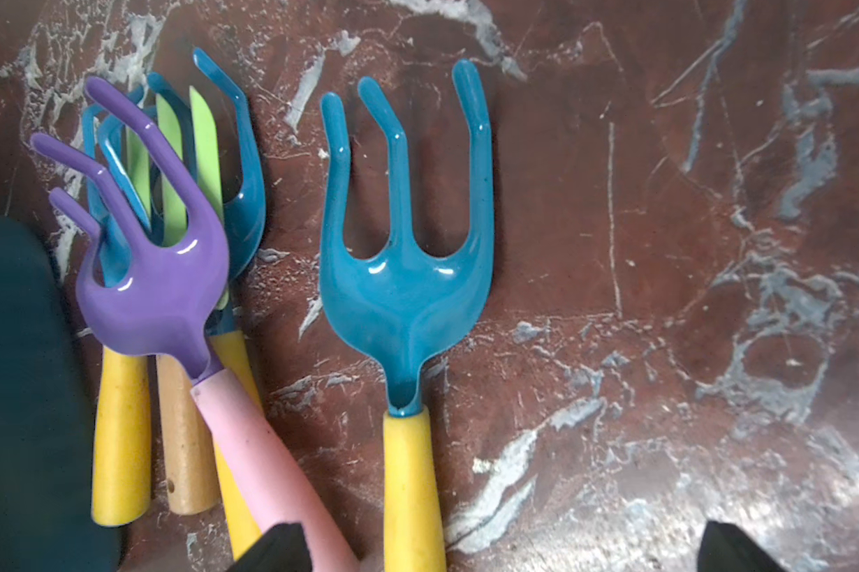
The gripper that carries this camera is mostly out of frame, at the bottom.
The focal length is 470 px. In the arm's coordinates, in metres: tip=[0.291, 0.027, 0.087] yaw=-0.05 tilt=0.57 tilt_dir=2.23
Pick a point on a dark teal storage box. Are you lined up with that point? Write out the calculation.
Dark teal storage box: pixel (2, 391)
Spot straight below the gripper: (589, 422)
Error right in the image ≈ -0.297 m
Error up in the image ≈ -0.013 m (measured parallel to the ground, though from here the point appears above the landing spot)
Image right, in the arm's axes = (cos(yaw), sin(yaw)) = (cos(-0.05), sin(-0.05)) = (0.999, -0.050)
Image up, in the arm's axes = (-sin(yaw), cos(yaw)) = (0.050, 0.999)
Move = error right · image right + error up · image up = -0.297 · (0.999, -0.050) + (-0.013) · (0.050, 0.999) = (-0.297, 0.002) m
New position = tip + move = (0.291, 0.027) + (-0.297, 0.002) = (-0.006, 0.029) m
Length of the move = √((-0.297)² + 0.002²) = 0.297 m
Lined up (within 0.02 m)? 0.297 ≥ 0.02, so no
